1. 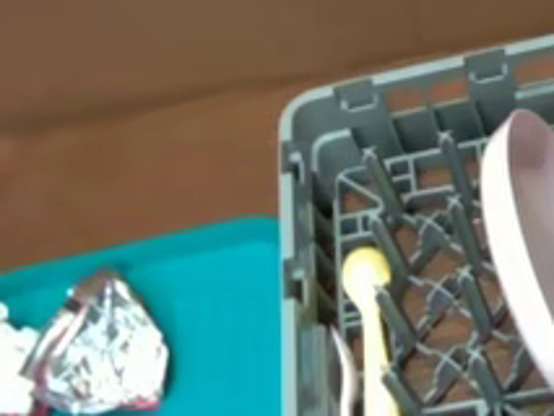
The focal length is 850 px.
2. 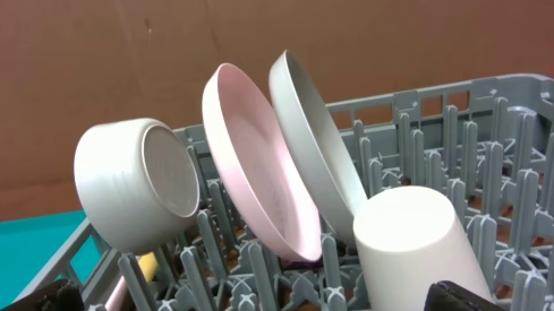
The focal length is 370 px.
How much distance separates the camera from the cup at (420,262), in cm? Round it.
about 19 cm
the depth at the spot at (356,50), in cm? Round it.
about 56 cm
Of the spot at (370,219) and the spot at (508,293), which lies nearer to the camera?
the spot at (370,219)
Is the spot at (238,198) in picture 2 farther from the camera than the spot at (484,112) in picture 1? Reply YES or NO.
NO
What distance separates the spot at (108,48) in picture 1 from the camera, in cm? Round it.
about 76 cm
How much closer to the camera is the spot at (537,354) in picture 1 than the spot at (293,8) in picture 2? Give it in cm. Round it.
17 cm
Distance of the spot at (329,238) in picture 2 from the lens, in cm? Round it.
about 25 cm
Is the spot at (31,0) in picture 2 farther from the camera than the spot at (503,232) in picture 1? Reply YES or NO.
YES
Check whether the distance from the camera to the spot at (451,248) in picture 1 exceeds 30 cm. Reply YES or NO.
YES
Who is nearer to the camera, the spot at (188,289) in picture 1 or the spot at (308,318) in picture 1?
the spot at (308,318) in picture 1
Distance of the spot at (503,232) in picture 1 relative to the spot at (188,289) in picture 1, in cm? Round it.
about 35 cm
